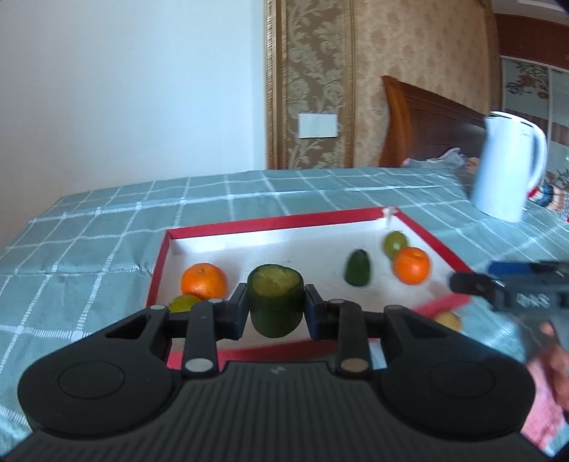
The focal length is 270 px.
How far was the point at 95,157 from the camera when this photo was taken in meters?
0.67

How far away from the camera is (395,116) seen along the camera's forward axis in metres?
1.04

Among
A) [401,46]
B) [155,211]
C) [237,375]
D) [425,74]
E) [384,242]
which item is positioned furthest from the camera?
[425,74]

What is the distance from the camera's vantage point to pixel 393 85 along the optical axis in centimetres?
102.5

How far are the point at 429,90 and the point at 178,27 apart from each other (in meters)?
1.40

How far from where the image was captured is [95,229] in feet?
1.23

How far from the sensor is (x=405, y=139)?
1061 mm

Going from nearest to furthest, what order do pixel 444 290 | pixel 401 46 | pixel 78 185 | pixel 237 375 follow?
pixel 237 375, pixel 444 290, pixel 78 185, pixel 401 46

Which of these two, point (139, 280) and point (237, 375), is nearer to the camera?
point (237, 375)

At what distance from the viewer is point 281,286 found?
134 mm

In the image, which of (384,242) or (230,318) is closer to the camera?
(230,318)

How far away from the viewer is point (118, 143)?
690 millimetres

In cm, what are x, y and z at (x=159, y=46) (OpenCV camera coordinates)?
(-36.5, -55.6, 62.6)

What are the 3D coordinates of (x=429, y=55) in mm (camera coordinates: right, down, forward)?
(925, -1026, 1168)

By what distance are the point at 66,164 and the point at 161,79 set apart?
402mm

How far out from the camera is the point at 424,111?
115.0 cm

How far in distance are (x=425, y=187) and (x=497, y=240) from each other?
269mm

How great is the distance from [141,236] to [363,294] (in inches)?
12.29

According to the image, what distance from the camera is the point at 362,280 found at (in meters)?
0.26

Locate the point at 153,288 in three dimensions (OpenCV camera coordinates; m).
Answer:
(-0.111, 0.057, 0.217)

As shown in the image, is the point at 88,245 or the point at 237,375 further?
the point at 88,245

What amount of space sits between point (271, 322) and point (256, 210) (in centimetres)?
32.4

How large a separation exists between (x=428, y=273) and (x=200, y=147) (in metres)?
0.78
